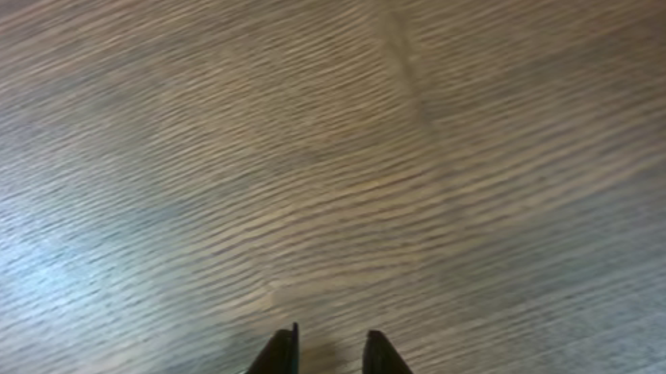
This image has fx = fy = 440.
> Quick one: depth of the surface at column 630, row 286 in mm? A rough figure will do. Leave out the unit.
153
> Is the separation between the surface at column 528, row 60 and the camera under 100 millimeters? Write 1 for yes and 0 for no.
0
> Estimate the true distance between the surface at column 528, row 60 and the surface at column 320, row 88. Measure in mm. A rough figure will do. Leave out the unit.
76
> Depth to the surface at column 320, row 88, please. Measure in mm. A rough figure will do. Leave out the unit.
163
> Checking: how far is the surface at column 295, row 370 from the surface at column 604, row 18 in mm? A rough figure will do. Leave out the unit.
160
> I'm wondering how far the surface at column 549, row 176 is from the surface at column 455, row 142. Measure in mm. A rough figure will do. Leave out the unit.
35
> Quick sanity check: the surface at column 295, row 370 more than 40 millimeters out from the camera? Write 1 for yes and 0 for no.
1
